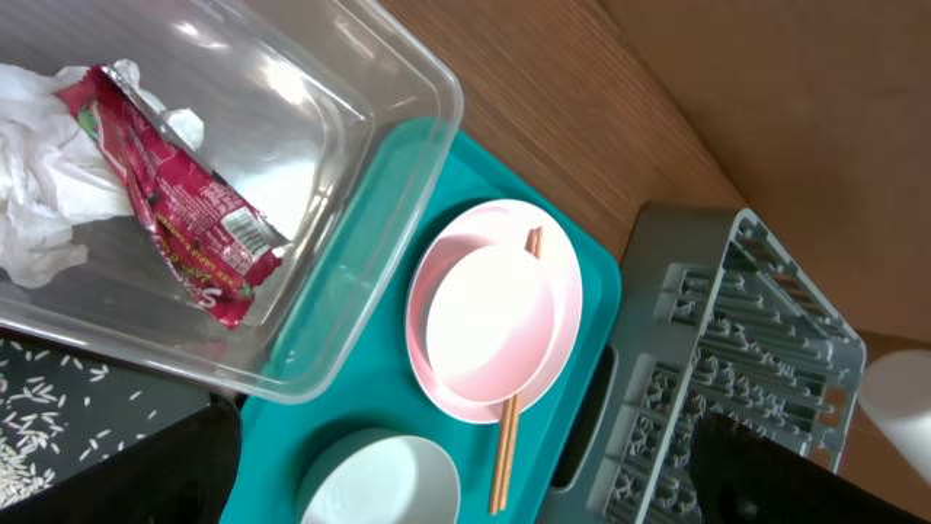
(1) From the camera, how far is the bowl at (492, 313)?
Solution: roughly 0.402 m
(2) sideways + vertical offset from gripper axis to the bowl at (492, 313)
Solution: right by 0.021 m, then down by 0.143 m
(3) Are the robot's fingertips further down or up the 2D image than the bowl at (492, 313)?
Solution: down
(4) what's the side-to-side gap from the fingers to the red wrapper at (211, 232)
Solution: left by 0.143 m
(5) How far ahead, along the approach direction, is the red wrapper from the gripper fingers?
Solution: roughly 0.174 m
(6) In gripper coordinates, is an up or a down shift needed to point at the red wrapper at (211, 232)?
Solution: down
